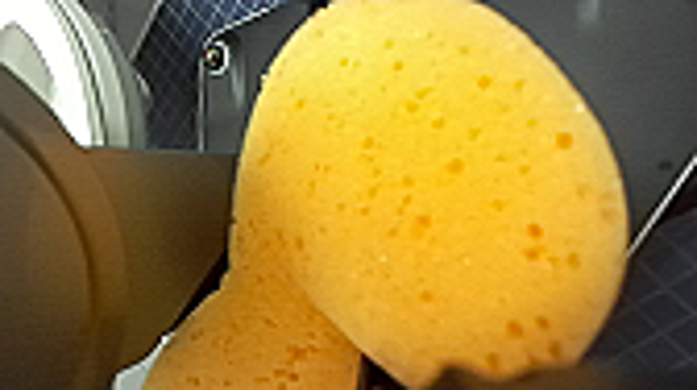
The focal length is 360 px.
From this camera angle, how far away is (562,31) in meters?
0.364

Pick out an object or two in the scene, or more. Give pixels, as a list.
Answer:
- sponge (437, 197)

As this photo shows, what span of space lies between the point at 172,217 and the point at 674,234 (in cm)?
64.5

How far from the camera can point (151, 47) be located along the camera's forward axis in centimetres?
109.0

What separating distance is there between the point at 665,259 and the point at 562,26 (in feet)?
1.232

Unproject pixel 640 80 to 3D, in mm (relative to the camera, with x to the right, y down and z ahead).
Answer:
(283, -110, 336)

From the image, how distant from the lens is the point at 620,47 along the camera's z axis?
0.342 metres

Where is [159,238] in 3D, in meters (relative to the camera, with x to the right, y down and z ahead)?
(-0.063, 0.014, 0.127)

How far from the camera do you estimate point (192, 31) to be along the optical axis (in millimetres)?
1003

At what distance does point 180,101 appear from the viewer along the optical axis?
41.75 inches

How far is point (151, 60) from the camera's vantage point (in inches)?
43.13

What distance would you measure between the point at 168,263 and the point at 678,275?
2.163ft

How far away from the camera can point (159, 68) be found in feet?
3.547

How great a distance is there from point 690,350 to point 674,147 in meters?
0.378

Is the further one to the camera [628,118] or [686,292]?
[686,292]

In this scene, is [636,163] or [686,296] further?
[686,296]

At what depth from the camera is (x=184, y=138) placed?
1.073 m

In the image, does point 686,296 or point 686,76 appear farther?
point 686,296
